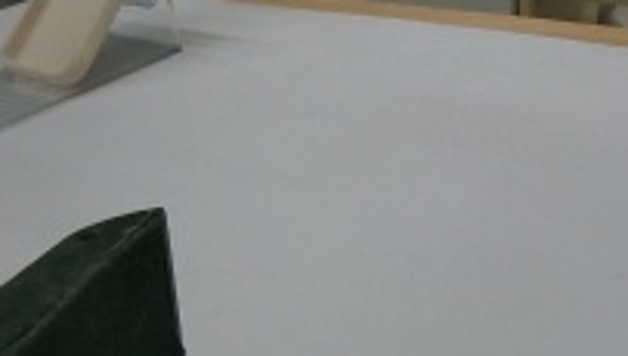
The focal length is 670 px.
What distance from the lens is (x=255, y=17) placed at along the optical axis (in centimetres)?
54.1

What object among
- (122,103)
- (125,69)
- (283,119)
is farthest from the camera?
(125,69)

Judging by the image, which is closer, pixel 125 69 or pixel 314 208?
pixel 314 208

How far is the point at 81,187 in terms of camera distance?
0.336 m

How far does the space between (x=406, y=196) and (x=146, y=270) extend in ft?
0.686

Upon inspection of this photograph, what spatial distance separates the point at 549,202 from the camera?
267mm

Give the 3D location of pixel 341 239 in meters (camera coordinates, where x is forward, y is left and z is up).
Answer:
(0.268, -0.012, -0.025)

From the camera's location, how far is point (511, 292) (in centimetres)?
22.4

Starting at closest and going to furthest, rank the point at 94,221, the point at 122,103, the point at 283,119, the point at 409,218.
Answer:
the point at 409,218
the point at 94,221
the point at 283,119
the point at 122,103

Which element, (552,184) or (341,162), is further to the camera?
(341,162)

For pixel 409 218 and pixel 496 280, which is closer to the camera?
pixel 496 280

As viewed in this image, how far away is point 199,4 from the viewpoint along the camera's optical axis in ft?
1.958

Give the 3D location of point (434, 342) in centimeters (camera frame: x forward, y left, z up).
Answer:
(21.1, -3.9, -5.2)

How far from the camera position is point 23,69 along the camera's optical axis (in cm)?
43.2

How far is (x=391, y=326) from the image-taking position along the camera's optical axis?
221 mm

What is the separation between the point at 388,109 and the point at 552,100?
0.089 m

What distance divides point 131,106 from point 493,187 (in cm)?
22.9

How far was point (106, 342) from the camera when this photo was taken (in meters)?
0.078

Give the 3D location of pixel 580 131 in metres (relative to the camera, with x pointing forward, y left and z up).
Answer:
(0.314, -0.130, 0.023)

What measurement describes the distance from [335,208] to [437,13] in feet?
1.092

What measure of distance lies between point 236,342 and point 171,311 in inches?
5.50

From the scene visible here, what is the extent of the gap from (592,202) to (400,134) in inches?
4.21

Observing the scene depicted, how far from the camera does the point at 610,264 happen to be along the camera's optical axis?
0.228m
